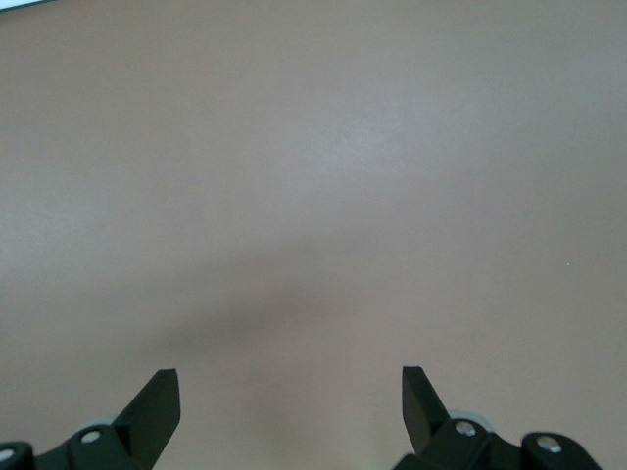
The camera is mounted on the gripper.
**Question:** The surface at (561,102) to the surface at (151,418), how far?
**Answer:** about 70.7 centimeters

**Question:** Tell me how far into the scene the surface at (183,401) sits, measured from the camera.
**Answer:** about 66.1 centimeters

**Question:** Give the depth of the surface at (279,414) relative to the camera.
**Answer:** about 66.5 centimeters

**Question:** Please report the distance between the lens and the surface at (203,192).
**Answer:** about 61.8 centimeters

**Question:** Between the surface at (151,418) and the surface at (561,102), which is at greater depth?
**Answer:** the surface at (561,102)

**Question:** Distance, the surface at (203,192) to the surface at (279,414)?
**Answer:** about 40.7 centimeters

